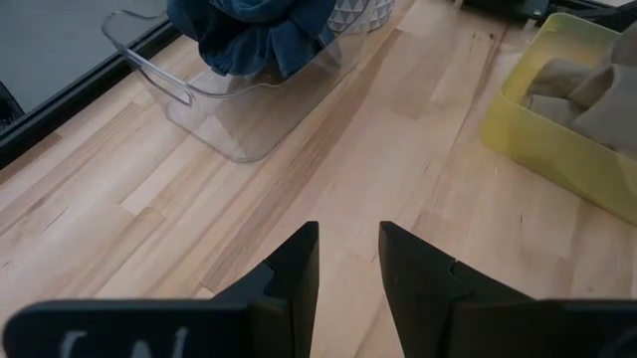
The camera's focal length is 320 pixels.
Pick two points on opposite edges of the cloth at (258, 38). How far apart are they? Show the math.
Actual size ~ 15.0 cm
Edge pixels: (191, 38), (333, 38)
Size in the image = 333 - 191 = 142 px
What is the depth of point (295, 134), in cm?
36.1
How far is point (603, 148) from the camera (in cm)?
28.1
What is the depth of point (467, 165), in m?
0.35
